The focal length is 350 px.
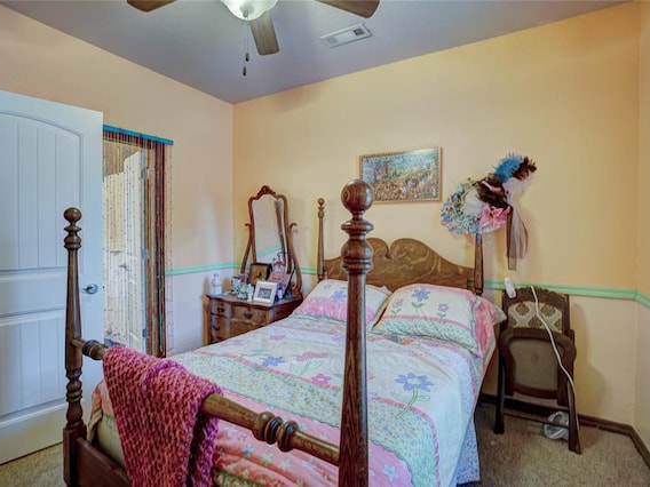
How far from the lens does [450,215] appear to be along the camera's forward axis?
2564 millimetres

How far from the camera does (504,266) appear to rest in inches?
97.3

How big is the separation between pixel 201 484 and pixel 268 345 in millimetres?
993

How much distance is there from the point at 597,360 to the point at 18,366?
3.55m

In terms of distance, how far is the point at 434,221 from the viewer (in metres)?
2.72

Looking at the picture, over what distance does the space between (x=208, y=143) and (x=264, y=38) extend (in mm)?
1764

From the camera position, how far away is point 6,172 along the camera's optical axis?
2.01 meters

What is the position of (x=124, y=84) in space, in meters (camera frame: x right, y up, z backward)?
(-1.64, 1.30, -2.86)

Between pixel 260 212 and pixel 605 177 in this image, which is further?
pixel 260 212

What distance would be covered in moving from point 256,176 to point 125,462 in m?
2.91

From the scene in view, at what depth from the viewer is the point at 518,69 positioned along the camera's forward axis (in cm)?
241

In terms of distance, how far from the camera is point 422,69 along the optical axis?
2757 mm

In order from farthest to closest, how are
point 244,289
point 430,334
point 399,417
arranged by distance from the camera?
point 244,289, point 430,334, point 399,417

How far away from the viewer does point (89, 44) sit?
103 inches

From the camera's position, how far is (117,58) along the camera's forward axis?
2.79 m

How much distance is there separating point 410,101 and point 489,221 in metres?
1.19

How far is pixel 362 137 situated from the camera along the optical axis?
3.03 m

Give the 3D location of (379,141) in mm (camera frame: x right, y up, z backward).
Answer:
(463, 871, -2949)

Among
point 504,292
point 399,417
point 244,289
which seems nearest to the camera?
point 399,417

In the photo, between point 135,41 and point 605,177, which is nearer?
point 605,177

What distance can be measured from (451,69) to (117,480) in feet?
10.2

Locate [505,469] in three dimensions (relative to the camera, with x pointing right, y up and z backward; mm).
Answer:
(958, -1201, -1833)

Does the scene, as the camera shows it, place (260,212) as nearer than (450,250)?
No
